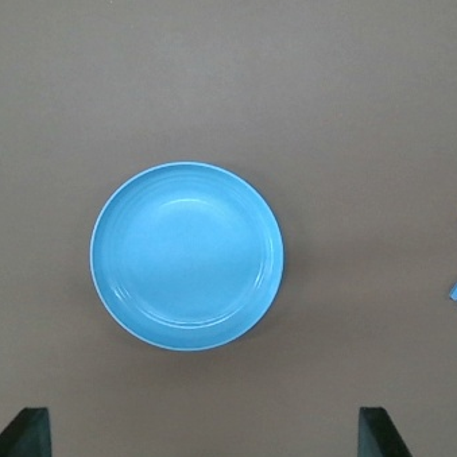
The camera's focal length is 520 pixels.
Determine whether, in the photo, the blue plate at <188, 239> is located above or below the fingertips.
above
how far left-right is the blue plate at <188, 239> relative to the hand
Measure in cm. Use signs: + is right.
-4.4
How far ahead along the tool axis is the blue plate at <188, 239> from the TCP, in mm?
390
